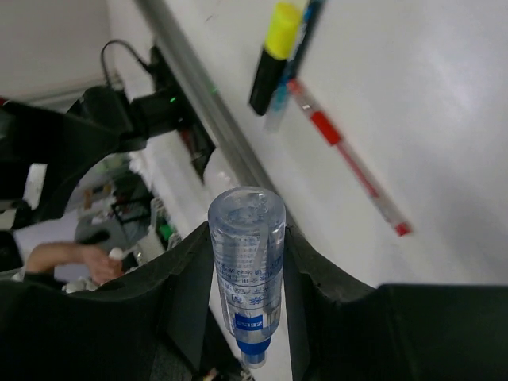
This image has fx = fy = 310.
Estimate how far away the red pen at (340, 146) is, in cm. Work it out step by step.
Actual size ≈ 15.0 cm
Edge pixels: (290, 80), (406, 234)
Size in the image = sqrt((406 - 290)^2 + (234 - 80)^2) = 193 px
Depth = focal length * actual size / size in the image = 310 * 15.0 / 193 = 24.1 cm
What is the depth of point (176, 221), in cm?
85.9
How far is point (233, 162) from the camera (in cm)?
42.0
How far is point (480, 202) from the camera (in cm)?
17.4
